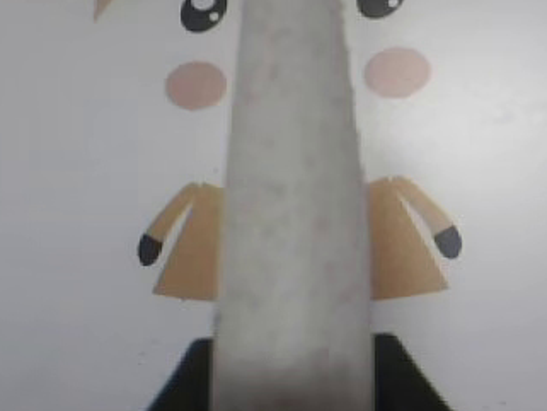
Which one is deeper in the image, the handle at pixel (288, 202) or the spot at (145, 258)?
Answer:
Farther: the spot at (145, 258)
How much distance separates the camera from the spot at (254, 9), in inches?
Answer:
Approximately 4.6 in.
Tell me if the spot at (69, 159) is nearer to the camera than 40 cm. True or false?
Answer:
True
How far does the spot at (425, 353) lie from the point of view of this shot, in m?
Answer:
I'd estimate 0.165 m.
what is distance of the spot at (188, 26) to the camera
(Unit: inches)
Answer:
Maybe 7.3 in.
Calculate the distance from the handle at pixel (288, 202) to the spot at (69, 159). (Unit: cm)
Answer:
Best guess: 10.0 cm.
